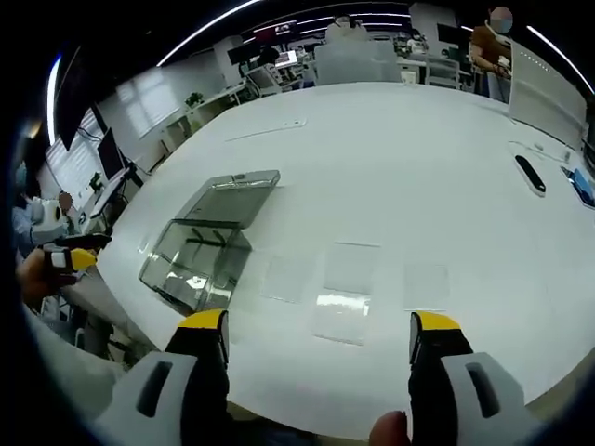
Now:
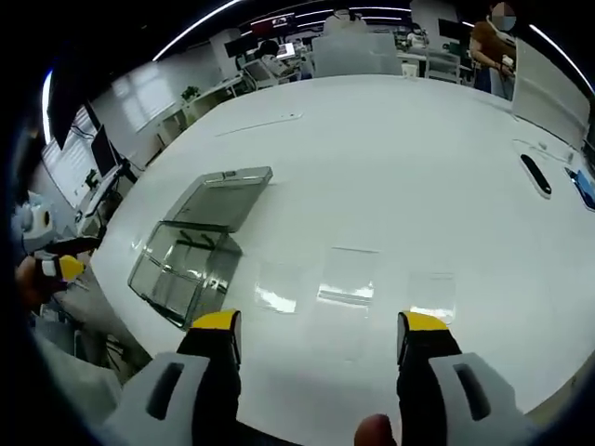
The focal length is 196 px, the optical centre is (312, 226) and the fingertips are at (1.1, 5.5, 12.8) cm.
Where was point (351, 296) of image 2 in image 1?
[352, 287]
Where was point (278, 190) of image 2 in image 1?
[285, 193]
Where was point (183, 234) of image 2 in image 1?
[195, 232]
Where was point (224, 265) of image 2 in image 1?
[234, 260]
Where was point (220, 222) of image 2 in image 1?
[232, 219]
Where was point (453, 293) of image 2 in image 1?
[449, 286]
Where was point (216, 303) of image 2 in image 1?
[226, 294]
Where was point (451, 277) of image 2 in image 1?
[447, 271]
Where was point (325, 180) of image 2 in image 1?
[329, 183]
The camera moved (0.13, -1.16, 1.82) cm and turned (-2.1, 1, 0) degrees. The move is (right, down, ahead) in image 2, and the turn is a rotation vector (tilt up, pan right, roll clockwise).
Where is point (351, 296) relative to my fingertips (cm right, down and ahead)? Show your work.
Same point in image 1: (352, 287)
Lens distortion: too large to triangulate
Depth ~ 17.1 cm
Right of the camera ~ 3.6 cm
Down from the camera ~ 6.5 cm
From the fingertips = (right, down, depth) - fingertips = (3.6, 6.5, 17.1) - (1.1, 5.5, 12.8) = (2.5, 1.0, 4.3) cm
Between the fingers? no
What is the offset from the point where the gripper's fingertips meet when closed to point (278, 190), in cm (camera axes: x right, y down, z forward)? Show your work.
Same point in image 1: (285, 193)
Lens distortion: small
Corrected for the turn = (285, 193) rotated by (2.1, -1, 0) degrees = (281, 185)
Disparity in y = 185 - 190 = -5 px, too small to triangulate
Depth ~ 28.3 cm
Right of the camera ~ -5.1 cm
Down from the camera ~ -5.2 cm
From the fingertips = (right, down, depth) - fingertips = (-5.1, -5.2, 28.3) - (1.1, 5.5, 12.8) = (-6.2, -10.7, 15.5) cm
Between the fingers? no
